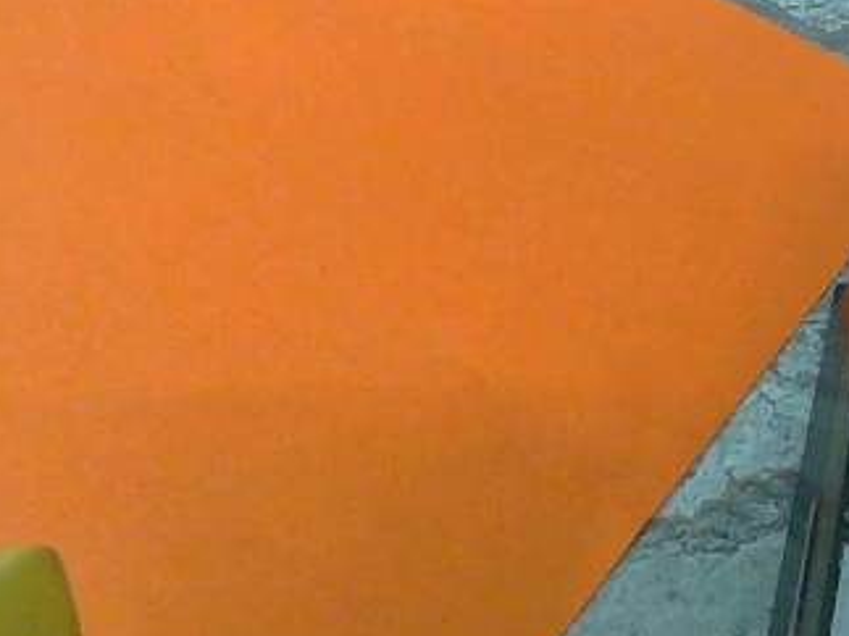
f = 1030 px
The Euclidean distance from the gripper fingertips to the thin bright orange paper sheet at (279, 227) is 0.107m.
